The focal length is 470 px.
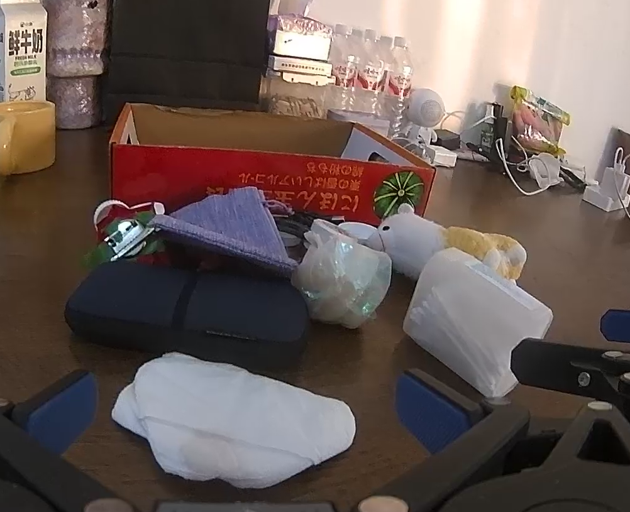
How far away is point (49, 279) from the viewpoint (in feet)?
0.978

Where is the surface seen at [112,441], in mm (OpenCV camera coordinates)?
(-92, 87, 191)

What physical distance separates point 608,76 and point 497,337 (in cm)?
125.5

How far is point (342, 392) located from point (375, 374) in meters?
0.030

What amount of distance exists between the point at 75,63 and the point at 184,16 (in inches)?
7.66

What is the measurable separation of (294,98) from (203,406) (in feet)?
2.181

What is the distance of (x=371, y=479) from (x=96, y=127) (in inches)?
28.65

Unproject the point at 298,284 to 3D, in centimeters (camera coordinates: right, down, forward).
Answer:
(-1.0, 1.8, 29.9)

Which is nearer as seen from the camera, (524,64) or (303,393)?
(303,393)

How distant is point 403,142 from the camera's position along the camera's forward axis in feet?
3.002

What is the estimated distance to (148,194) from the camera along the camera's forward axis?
0.407 meters

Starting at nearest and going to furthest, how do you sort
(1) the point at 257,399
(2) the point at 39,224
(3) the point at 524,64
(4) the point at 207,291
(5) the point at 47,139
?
(1) the point at 257,399
(4) the point at 207,291
(2) the point at 39,224
(5) the point at 47,139
(3) the point at 524,64

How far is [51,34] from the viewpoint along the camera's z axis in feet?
1.979

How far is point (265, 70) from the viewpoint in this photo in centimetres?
74.6

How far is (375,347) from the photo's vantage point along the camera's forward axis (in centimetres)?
30.2

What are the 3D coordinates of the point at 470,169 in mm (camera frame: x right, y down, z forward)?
(314, -169, 893)

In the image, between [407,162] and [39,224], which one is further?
[407,162]

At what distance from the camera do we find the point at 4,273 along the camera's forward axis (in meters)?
0.291

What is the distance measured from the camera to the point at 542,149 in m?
1.059

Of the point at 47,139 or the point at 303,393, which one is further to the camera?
the point at 47,139

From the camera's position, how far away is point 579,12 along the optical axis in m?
0.978

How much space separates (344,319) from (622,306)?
1.193ft

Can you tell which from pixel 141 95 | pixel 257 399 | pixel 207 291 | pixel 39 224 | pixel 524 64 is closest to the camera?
pixel 257 399
